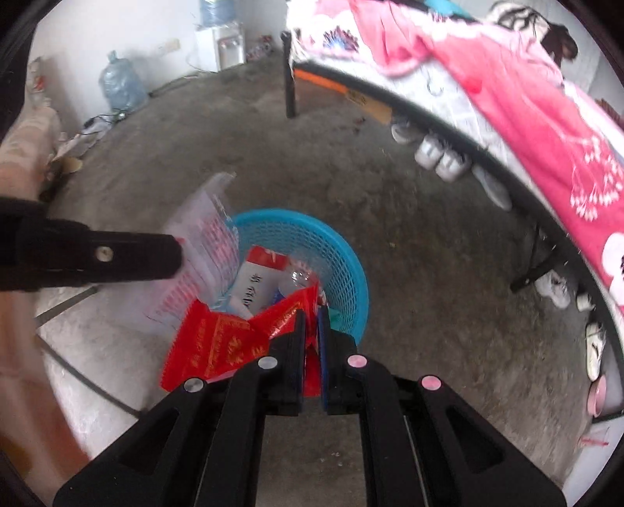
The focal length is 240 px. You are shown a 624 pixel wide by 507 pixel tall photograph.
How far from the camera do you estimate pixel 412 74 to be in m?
0.407

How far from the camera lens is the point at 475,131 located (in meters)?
0.394

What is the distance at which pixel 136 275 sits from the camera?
7.6cm

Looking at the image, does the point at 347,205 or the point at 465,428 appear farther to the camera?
the point at 347,205

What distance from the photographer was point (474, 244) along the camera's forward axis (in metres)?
0.608

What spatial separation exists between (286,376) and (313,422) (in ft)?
1.434

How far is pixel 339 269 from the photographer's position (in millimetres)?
343

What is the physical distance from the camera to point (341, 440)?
1.255 ft

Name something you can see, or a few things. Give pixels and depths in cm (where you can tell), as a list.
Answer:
- water jug [120, 85]
- red wrapper [218, 343]
- pink blanket [538, 116]
- clear bag [203, 249]
- basket [351, 268]: 31.9 cm
- dispenser [224, 42]

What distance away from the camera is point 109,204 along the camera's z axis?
0.640m

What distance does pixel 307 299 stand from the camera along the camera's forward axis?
0.453 feet

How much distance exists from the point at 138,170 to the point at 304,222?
2.659ft

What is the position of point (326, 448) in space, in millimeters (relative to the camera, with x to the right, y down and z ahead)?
(34, 386, 375)

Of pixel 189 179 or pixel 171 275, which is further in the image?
pixel 189 179

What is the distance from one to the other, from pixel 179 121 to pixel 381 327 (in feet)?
3.814

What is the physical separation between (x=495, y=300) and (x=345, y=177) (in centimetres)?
58.3

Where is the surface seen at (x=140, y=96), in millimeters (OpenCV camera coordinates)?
(-1098, -1048, 986)

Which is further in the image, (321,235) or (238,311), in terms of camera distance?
(321,235)
